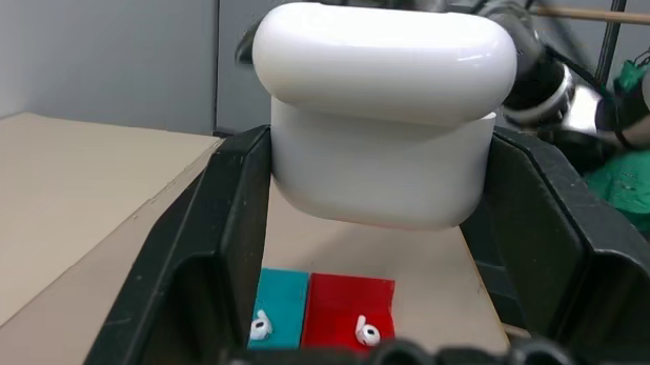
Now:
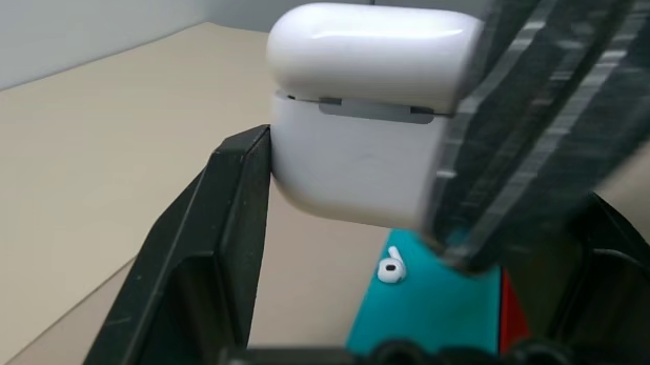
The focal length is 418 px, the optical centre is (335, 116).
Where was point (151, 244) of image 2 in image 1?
on the gripper
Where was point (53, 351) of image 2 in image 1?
out of view
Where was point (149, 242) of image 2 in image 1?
on the gripper
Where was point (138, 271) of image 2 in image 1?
on the gripper
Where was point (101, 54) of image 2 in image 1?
out of view
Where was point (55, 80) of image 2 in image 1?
out of view
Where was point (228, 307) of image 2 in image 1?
on the gripper
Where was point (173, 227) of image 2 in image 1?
on the gripper
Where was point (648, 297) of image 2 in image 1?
on the gripper
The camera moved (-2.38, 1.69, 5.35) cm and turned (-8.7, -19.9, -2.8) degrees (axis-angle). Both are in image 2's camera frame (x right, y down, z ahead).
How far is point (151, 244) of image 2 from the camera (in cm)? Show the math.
In image 1: it moves with the camera, so can't triangulate
Depth ≈ 6.2 cm
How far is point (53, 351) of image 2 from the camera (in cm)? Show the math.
In image 1: out of view, so can't triangulate
Depth ≈ 22.9 cm
